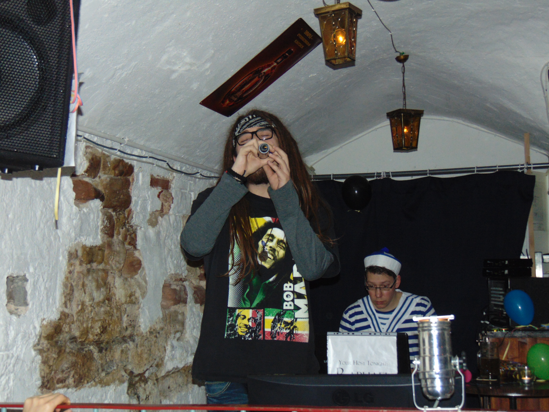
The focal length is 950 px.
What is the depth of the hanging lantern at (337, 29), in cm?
369.3
